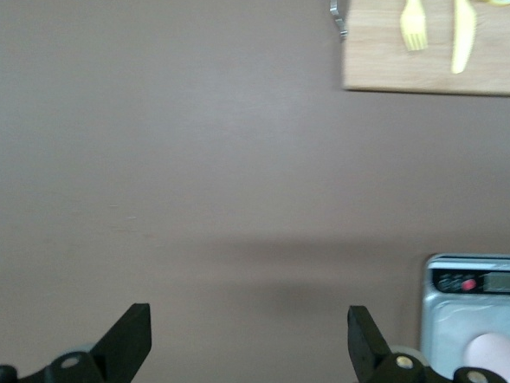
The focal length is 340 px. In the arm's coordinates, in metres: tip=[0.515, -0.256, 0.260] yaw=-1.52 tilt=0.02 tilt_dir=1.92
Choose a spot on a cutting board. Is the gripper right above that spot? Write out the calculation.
Cutting board: at (506, 64)
Spot straight below the gripper: (267, 215)
Error right in the image ~ 0.292 m
Error up in the image ~ 0.179 m
Image right, in the arm's axes = (cos(yaw), sin(yaw)) = (cos(-1.52), sin(-1.52)) = (0.051, -0.999)
Image up, in the arm's axes = (-sin(yaw), cos(yaw)) = (0.999, 0.051)
Move = error right * image right + error up * image up = 0.292 * (0.051, -0.999) + 0.179 * (0.999, 0.051) = (0.194, -0.283) m
Goal = tip + move = (0.515, -0.256) + (0.194, -0.283) = (0.709, -0.539) m
Length of the move = sqrt(0.194**2 + (-0.283)**2) = 0.343 m
Lined up (within 0.02 m)? 0.343 >= 0.02, so no
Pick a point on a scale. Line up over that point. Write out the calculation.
Scale: at (478, 295)
Spot straight below the gripper: (267, 215)
Error right in the image ~ 0.257 m
Error up in the image ~ -0.101 m
Image right, in the arm's axes = (cos(yaw), sin(yaw)) = (cos(-1.52), sin(-1.52)) = (0.051, -0.999)
Image up, in the arm's axes = (-sin(yaw), cos(yaw)) = (0.999, 0.051)
Move = error right * image right + error up * image up = 0.257 * (0.051, -0.999) + (-0.101) * (0.999, 0.051) = (-0.088, -0.262) m
Goal = tip + move = (0.515, -0.256) + (-0.088, -0.262) = (0.427, -0.518) m
Length of the move = sqrt((-0.088)**2 + (-0.262)**2) = 0.276 m
Lined up before the move (within 0.02 m)? 0.276 >= 0.02, so no
